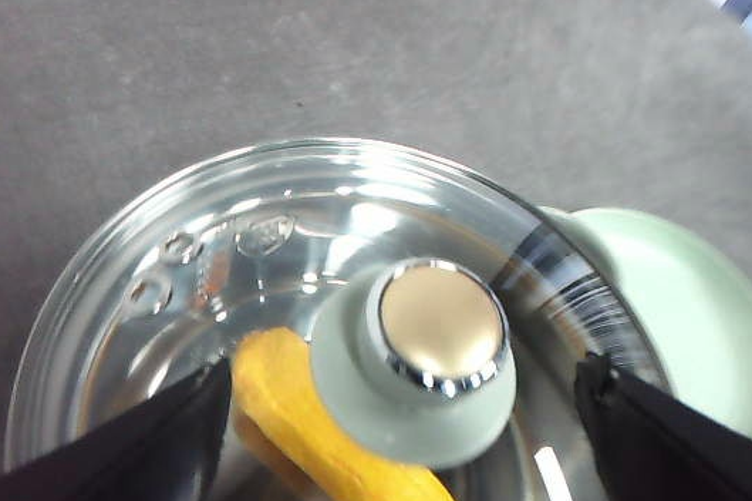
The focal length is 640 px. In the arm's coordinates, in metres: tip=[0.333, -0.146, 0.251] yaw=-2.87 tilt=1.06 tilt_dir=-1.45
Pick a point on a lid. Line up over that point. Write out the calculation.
Lid: pixel (296, 273)
Where the gripper would land: below the image
Offset right in the image ~ -0.018 m
Offset up in the image ~ 0.134 m
Image right, in the arm's axes = (cos(yaw), sin(yaw)) = (cos(-2.87), sin(-2.87)) = (-0.963, -0.268)
Image up, in the arm's axes = (-sin(yaw), cos(yaw)) = (0.268, -0.963)
Move = offset right * image right + offset up * image up = -0.018 * (-0.963, -0.268) + 0.134 * (0.268, -0.963) = (0.053, -0.124) m
New position = tip + move = (0.333, -0.146) + (0.053, -0.124) = (0.386, -0.270) m
Distance to move = sqrt(0.053**2 + (-0.124)**2) = 0.135 m
Lined up before the move (within 0.02 m)? 0.135 >= 0.02, so no
